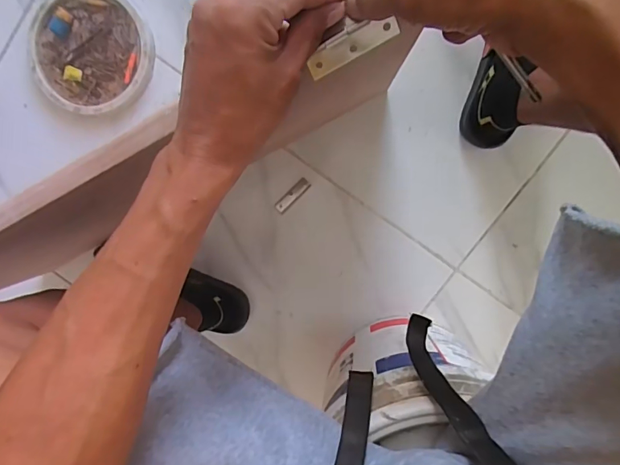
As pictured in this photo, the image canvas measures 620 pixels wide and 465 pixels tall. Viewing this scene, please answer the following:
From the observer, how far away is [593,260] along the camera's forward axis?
0.999ft

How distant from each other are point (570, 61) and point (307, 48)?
14.1cm

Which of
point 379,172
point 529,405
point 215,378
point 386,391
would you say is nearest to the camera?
point 529,405

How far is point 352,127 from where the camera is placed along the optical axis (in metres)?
0.665

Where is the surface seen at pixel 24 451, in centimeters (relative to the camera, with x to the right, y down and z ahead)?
(-13.0, 10.0, 19.7)

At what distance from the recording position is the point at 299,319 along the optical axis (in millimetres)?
711

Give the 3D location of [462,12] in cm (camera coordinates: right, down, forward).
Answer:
(7.6, -11.0, 22.5)

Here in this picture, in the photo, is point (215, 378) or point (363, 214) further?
point (363, 214)

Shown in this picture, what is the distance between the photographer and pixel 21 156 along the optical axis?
0.710m

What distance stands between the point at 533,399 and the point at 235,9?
31.5 cm

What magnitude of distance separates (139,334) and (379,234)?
499 millimetres

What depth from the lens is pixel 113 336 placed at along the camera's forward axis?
223mm

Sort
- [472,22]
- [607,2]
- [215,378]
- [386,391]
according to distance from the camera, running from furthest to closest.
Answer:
1. [386,391]
2. [215,378]
3. [472,22]
4. [607,2]

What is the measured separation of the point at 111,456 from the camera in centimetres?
22.3

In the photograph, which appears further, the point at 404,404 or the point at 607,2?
the point at 404,404

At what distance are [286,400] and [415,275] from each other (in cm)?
36.5

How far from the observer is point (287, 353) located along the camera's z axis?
71.4 cm

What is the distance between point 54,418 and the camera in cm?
20.3

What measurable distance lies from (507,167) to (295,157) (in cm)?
31.2

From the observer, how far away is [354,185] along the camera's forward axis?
2.236ft

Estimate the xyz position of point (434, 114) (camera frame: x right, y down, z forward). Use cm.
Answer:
(18.1, -17.3, 65.4)

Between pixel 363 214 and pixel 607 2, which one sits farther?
pixel 363 214

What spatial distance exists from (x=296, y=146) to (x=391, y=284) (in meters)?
0.260
